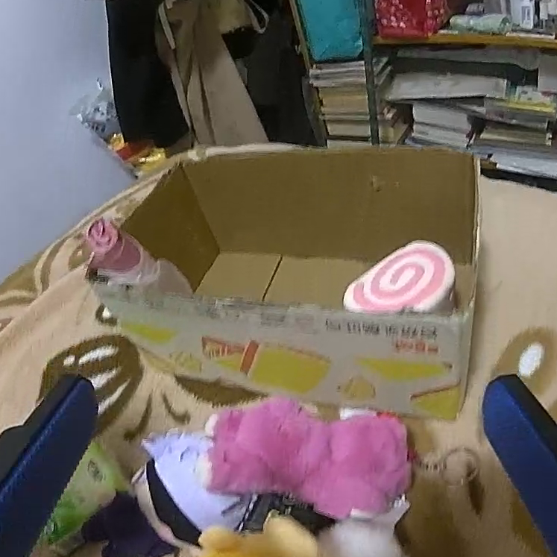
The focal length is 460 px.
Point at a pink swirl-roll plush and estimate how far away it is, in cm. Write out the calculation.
Location: (401, 288)
Edges: (357, 278), (455, 276)
Size in the image = √((455 − 357)² + (278 − 276)²) = 98 px
Real size ≈ 6.4 cm
Distance = focal length × real size ÷ size in the image = 460 × 6.4 ÷ 98 = 30.0 cm
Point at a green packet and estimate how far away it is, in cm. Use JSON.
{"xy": [80, 497], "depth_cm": 22.5}
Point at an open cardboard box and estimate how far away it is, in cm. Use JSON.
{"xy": [293, 348], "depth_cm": 25.8}
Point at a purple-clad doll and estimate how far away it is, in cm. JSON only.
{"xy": [174, 490], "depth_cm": 22.0}
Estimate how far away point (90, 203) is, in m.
1.350
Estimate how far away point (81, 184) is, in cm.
130.6
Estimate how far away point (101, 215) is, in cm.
63.0
